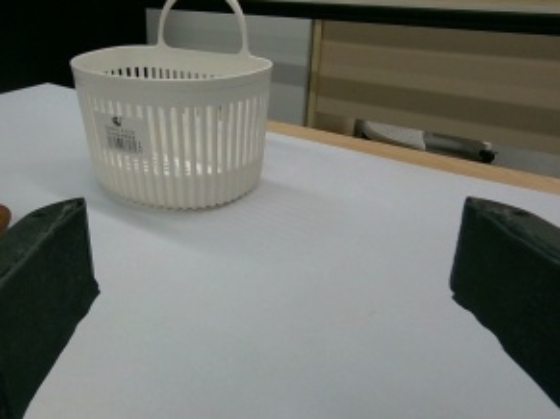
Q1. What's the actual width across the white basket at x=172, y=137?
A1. 14.4 cm

